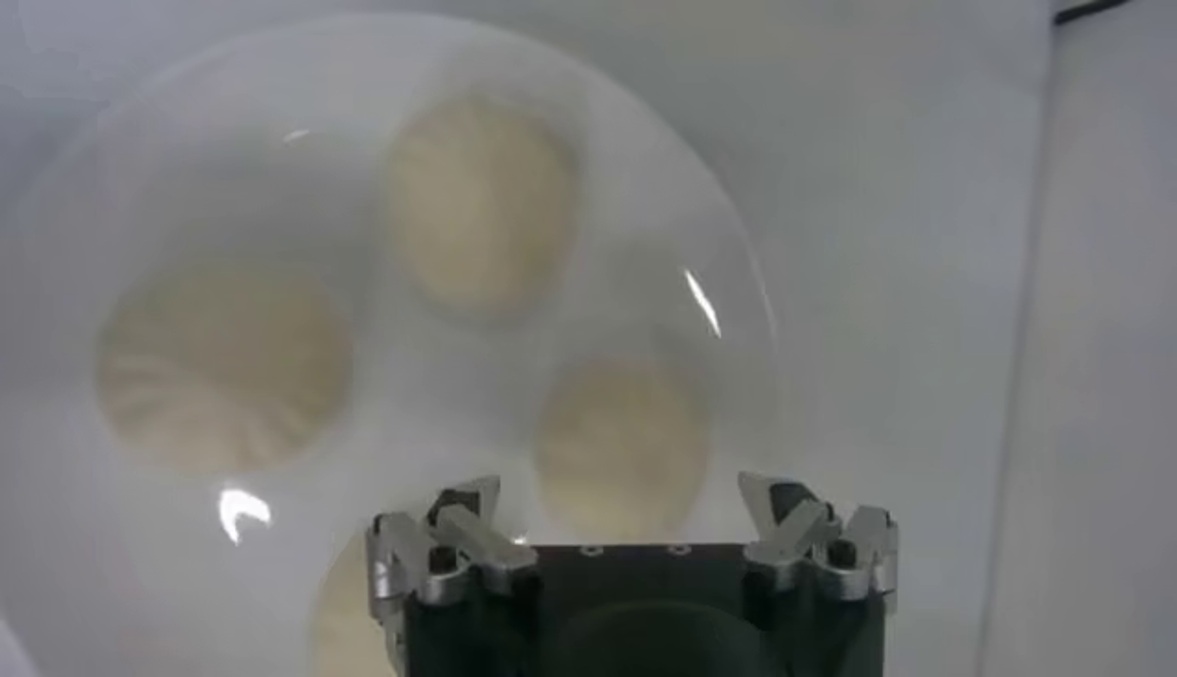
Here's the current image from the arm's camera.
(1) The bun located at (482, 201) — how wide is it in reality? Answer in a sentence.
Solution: The real-world width of the bun located at (482, 201) is close to 79 mm.
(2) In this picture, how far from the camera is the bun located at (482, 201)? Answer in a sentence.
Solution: The bun located at (482, 201) lies at roughly 259 mm from the camera.
